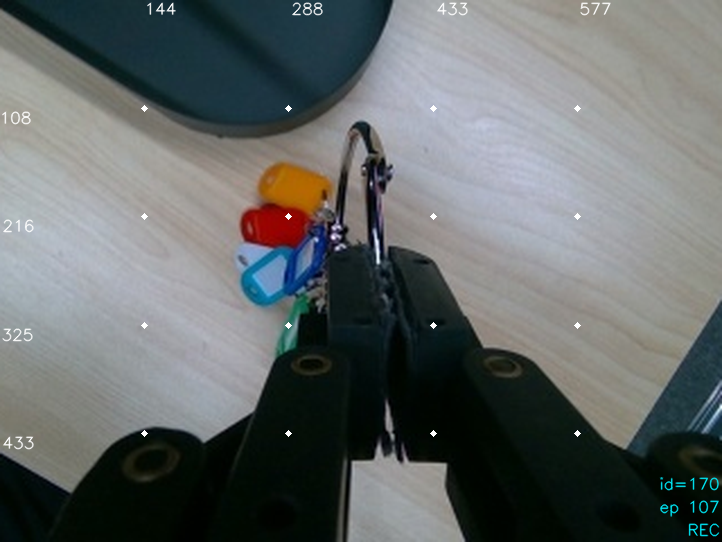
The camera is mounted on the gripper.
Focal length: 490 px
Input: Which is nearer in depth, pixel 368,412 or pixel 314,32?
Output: pixel 368,412
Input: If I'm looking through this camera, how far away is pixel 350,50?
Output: 255 millimetres
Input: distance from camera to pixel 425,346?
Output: 80 millimetres
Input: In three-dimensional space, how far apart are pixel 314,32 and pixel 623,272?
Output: 215 millimetres
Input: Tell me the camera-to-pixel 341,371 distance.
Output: 73 millimetres
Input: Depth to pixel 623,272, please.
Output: 283 millimetres
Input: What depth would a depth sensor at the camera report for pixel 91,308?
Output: 250 millimetres
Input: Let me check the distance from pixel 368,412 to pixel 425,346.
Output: 14 millimetres
